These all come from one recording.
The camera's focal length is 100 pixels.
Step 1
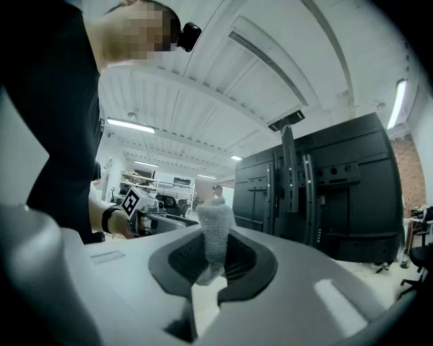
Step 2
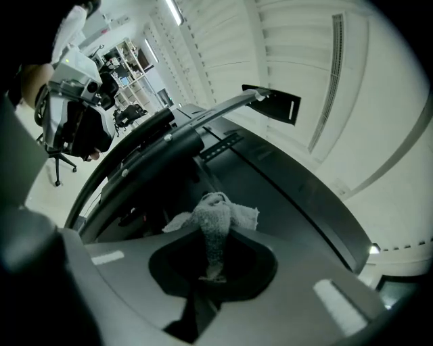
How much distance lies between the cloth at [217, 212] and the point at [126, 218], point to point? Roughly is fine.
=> roughly 29 cm
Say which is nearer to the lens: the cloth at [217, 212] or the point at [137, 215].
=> the cloth at [217, 212]
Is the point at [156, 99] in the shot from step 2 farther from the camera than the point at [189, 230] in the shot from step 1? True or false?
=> true
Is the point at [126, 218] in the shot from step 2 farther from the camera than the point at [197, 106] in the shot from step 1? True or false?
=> false
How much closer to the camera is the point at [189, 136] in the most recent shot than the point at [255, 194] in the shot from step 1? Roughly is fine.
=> 63 cm
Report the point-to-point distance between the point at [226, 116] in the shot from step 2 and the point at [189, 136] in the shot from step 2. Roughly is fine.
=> roughly 295 cm
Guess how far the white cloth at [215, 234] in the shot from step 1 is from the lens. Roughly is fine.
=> roughly 8 cm
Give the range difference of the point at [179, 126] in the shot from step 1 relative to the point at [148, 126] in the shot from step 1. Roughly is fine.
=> roughly 62 cm
